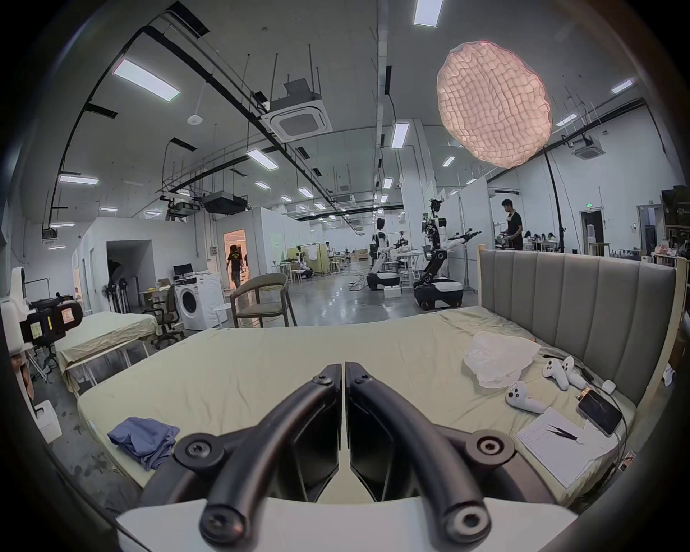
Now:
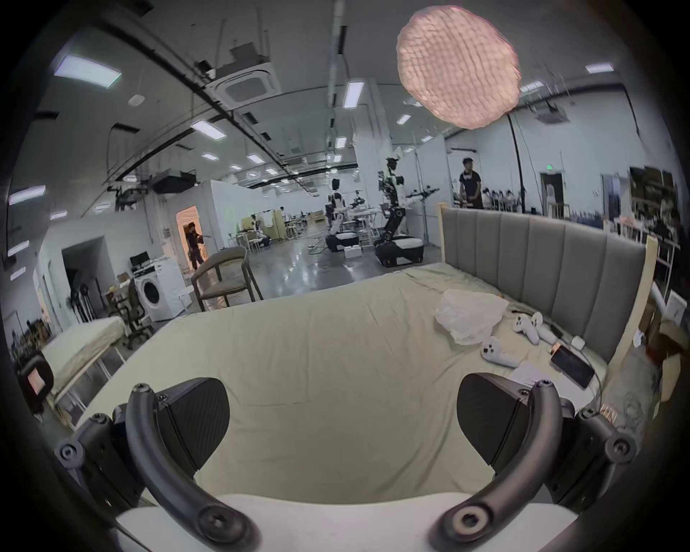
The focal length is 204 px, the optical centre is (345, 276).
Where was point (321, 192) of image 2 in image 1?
[366, 230]
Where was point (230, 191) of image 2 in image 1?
[278, 221]
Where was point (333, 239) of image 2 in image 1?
[374, 278]
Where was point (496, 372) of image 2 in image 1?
[517, 420]
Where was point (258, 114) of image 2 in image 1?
[310, 150]
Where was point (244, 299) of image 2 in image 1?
[278, 323]
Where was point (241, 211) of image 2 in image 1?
[287, 241]
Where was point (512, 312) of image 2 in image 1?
[543, 356]
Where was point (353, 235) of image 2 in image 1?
[394, 275]
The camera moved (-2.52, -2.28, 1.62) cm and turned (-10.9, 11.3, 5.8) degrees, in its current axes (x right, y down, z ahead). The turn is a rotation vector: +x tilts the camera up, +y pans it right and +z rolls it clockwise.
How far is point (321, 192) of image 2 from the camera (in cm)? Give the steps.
In image 1: (366, 230)
Lens distortion: small
Corrected for the turn = (366, 230) rotated by (10.9, -11.3, -5.8) degrees = (318, 187)
Disparity in y = 187 - 192 = -5 px, too small to triangulate
Depth ≈ 749.7 cm
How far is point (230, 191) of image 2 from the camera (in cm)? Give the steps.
In image 1: (278, 221)
Lens distortion: too large to triangulate
Depth ≈ 674.8 cm
